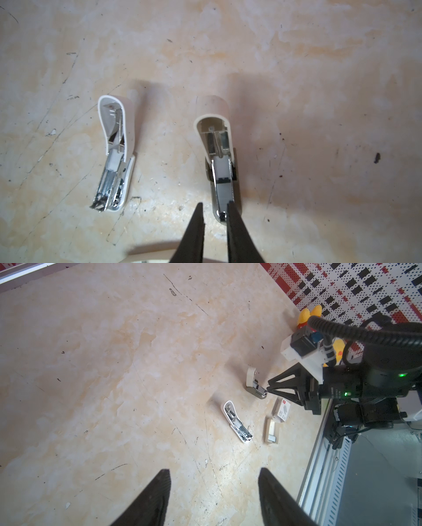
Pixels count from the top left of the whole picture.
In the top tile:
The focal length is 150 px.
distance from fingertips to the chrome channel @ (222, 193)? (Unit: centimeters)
Around 3.4 cm
